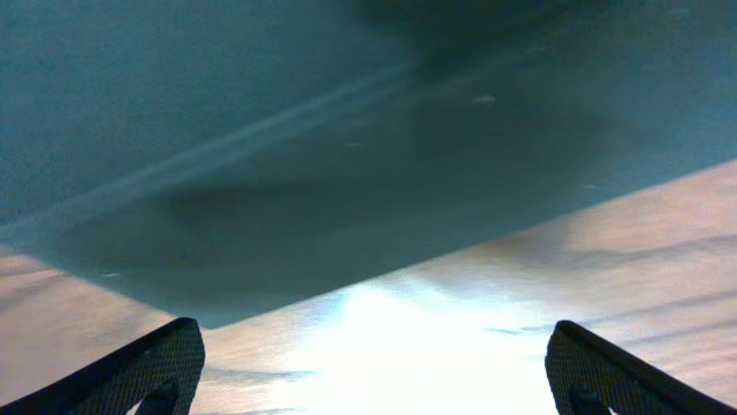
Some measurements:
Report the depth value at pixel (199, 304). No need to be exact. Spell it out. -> seventeen centimetres
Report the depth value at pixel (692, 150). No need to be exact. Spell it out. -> fourteen centimetres
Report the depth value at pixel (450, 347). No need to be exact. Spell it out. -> sixteen centimetres
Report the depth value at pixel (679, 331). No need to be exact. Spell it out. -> fifteen centimetres
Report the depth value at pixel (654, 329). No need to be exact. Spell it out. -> fifteen centimetres
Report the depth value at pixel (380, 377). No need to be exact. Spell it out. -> sixteen centimetres
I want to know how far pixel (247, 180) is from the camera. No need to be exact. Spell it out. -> sixteen centimetres
